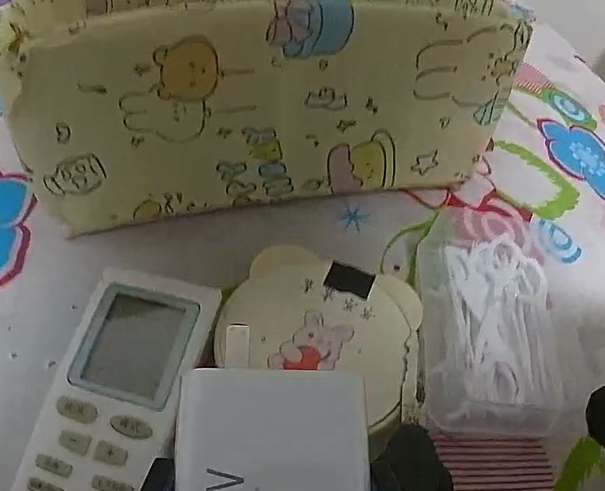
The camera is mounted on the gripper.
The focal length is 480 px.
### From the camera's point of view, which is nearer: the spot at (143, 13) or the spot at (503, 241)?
the spot at (143, 13)

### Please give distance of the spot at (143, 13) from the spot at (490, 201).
0.187 metres

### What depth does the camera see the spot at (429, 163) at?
0.213 metres

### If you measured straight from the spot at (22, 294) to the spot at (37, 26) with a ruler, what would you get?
0.112 metres

